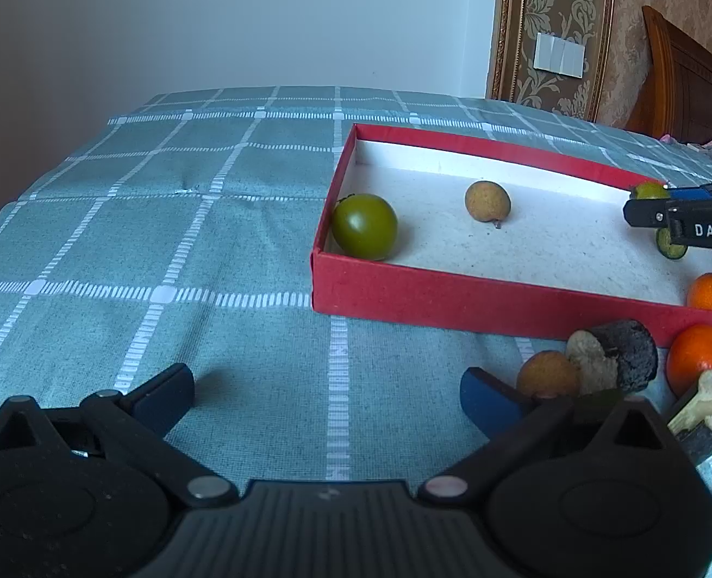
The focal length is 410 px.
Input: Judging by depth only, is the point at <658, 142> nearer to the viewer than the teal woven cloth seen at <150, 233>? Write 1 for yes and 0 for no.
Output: 0
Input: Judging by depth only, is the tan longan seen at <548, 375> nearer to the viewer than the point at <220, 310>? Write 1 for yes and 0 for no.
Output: 1
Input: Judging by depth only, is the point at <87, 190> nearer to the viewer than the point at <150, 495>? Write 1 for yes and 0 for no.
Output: 0
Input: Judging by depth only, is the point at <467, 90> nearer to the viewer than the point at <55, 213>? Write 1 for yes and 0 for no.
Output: 0
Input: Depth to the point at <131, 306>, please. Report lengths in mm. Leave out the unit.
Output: 181
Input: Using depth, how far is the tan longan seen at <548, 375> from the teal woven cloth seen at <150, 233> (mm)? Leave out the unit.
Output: 233
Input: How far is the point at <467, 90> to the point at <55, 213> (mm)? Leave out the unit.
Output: 847
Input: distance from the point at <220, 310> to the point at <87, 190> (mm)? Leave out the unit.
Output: 201
